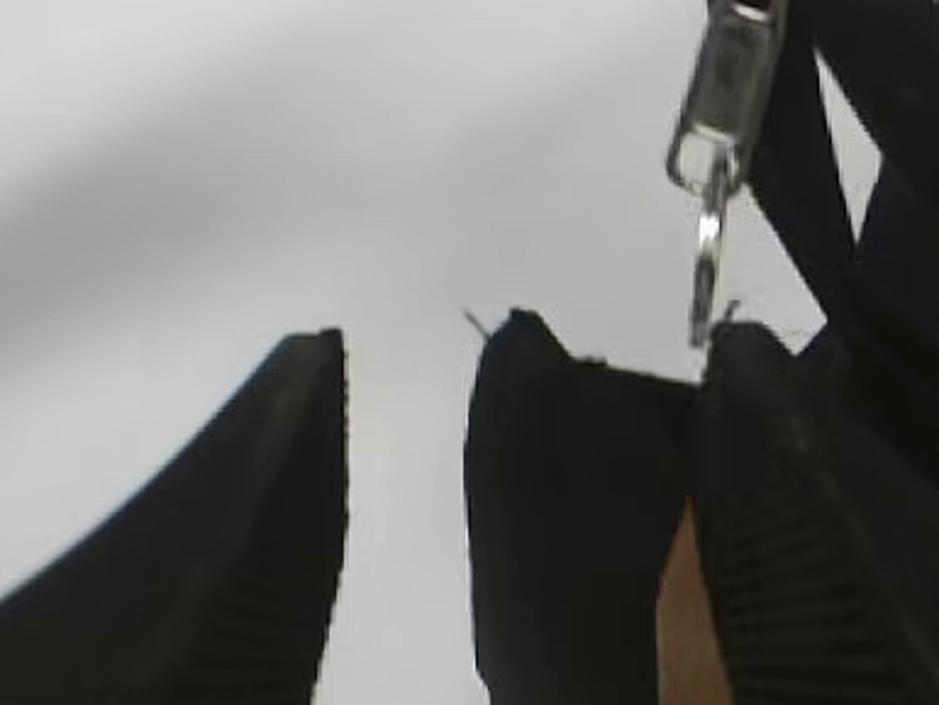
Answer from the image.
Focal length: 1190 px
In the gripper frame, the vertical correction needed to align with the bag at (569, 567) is 54 millimeters down.
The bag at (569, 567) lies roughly 67 millimeters from the fingertips.
